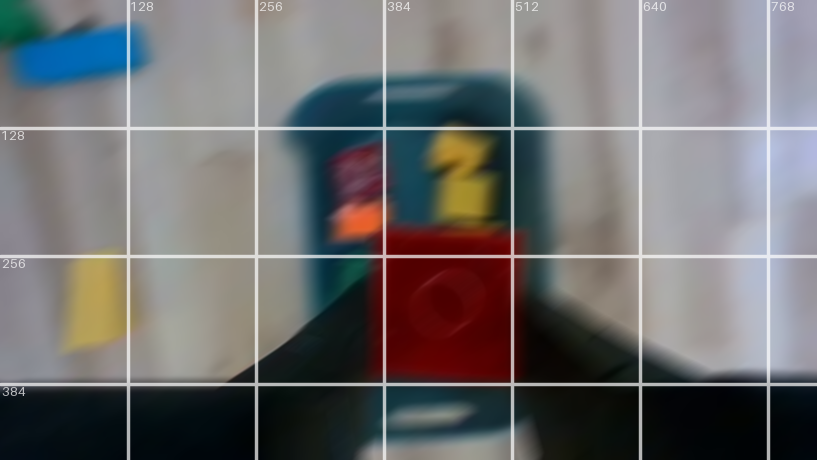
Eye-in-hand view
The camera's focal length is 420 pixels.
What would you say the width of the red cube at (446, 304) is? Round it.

About 3 cm, judging by the image.

